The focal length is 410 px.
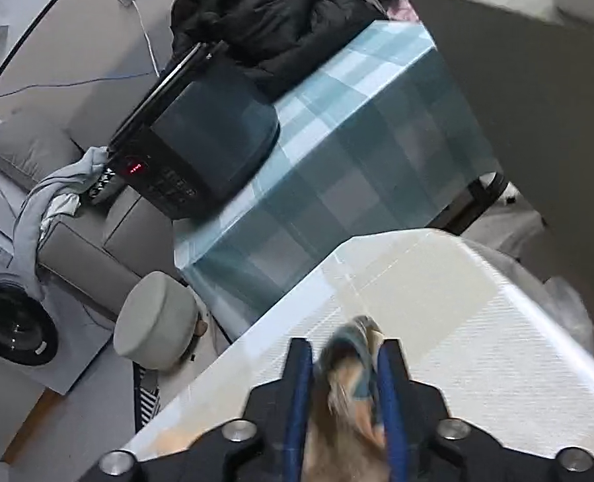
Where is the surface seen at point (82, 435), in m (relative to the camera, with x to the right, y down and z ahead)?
(-0.978, 0.842, 1.471)

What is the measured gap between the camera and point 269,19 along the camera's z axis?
87.8cm

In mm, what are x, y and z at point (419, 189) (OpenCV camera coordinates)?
(214, -91, 688)

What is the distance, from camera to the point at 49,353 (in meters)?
1.66

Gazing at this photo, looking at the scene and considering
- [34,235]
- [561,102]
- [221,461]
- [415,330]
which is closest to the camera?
[221,461]

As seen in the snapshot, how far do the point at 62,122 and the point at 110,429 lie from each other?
4.813 ft

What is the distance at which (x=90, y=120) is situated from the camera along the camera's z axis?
180.1 cm

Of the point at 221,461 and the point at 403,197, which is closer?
the point at 221,461

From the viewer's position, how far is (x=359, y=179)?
0.65 m

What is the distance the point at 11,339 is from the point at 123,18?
1.66 metres

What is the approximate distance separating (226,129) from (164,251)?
89.5 cm

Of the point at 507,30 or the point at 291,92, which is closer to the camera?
the point at 507,30

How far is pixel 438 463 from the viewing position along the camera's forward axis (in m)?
0.07

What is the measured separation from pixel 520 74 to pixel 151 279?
1224 mm

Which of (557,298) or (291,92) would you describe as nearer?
(557,298)

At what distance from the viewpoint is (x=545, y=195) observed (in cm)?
44.5

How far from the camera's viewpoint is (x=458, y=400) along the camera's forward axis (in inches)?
5.95

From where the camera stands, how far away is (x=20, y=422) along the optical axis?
196.9 cm

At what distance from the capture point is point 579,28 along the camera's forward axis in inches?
6.79

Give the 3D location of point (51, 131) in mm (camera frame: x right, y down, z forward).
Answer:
(-1241, -550, 1713)

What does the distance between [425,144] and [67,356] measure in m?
1.92

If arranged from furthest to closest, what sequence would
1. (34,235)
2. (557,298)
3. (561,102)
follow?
(34,235)
(557,298)
(561,102)

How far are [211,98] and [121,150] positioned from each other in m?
0.18
